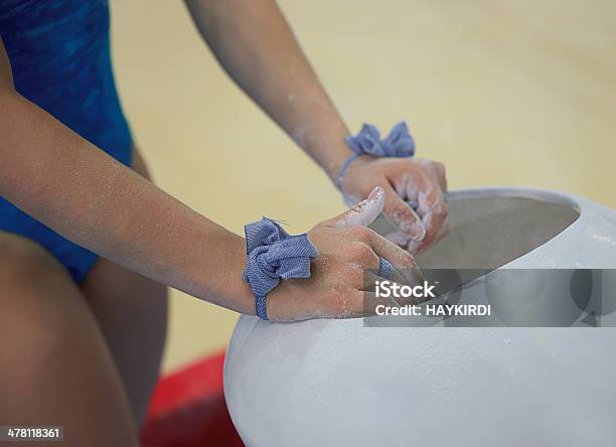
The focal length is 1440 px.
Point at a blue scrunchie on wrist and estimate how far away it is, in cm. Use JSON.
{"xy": [274, 259], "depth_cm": 115.0}
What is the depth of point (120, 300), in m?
1.575
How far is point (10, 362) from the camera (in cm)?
132.6
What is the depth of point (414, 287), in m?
1.167
